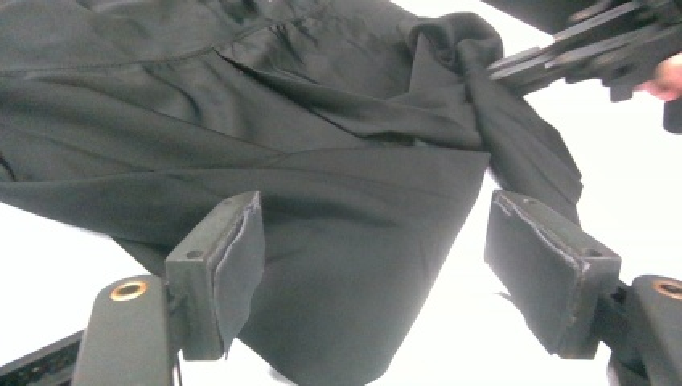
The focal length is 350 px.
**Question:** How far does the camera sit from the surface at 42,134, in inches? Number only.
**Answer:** 6.7

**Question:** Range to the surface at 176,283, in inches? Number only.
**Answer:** 2.6

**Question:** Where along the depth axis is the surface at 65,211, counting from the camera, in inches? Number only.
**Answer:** 5.5

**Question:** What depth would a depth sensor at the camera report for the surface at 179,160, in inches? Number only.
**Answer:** 6.8

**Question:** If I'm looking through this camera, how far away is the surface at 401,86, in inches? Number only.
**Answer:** 10.8

